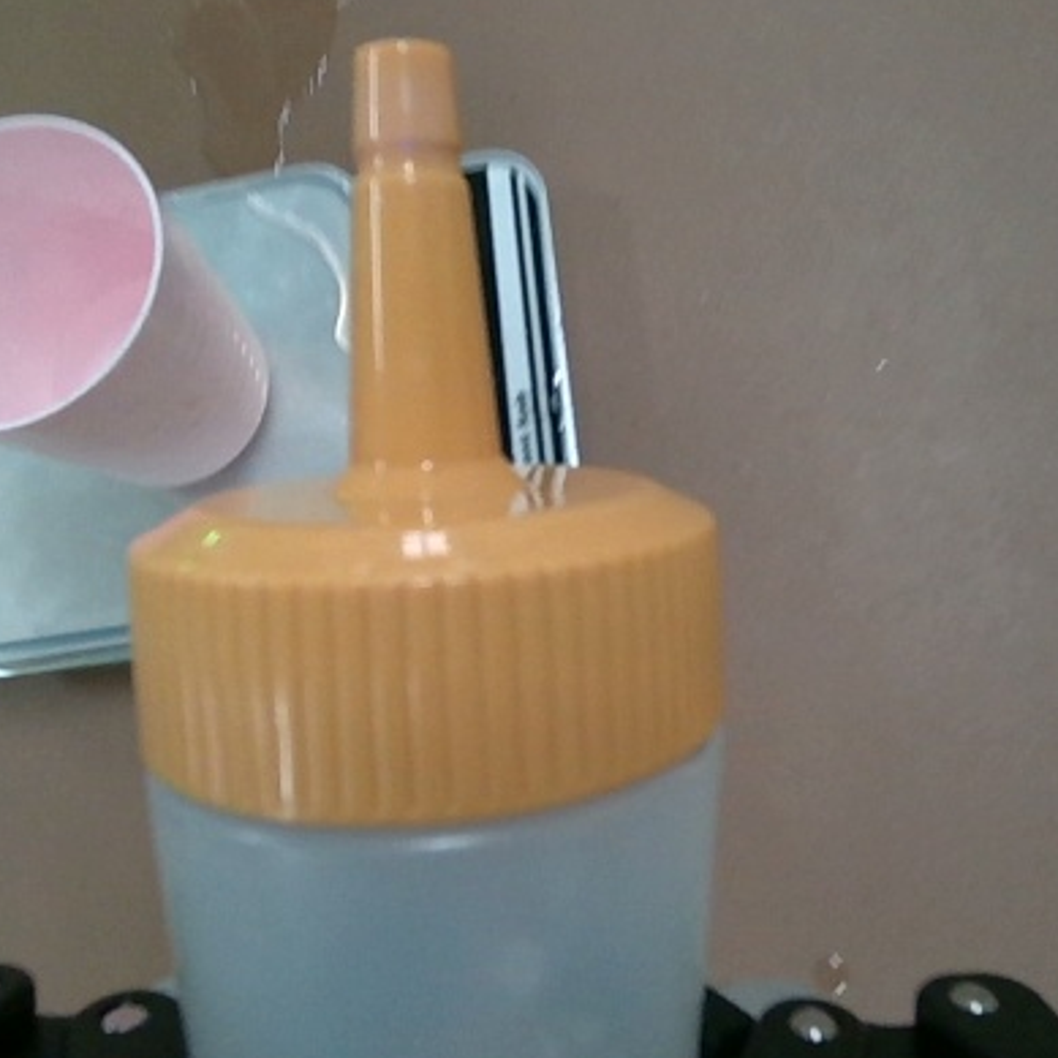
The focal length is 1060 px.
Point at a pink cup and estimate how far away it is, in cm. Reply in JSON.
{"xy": [31, 308], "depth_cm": 28.6}
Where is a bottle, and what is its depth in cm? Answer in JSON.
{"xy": [431, 675], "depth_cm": 7.1}
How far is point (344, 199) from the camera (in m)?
0.33
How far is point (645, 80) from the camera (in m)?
0.36
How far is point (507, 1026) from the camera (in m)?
0.08
